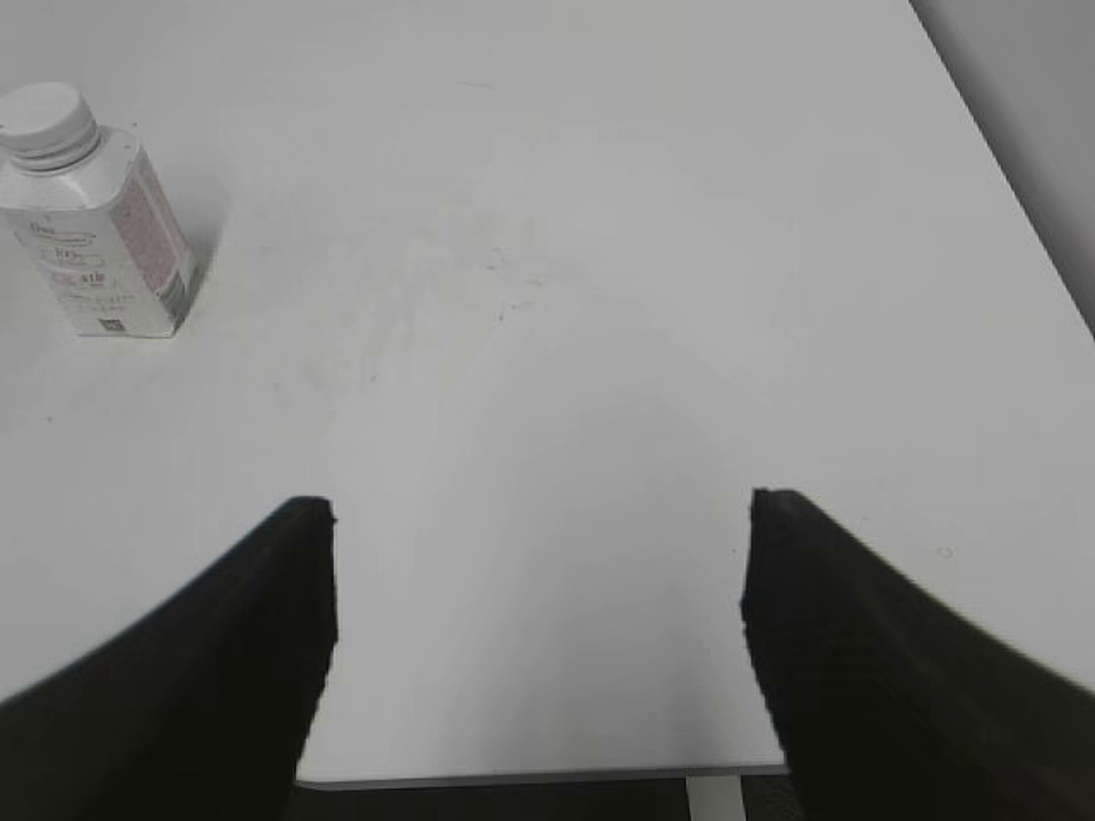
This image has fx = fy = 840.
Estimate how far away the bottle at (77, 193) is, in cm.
39.4
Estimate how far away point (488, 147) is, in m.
0.54
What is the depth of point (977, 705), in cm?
7.0
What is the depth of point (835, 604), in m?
0.09
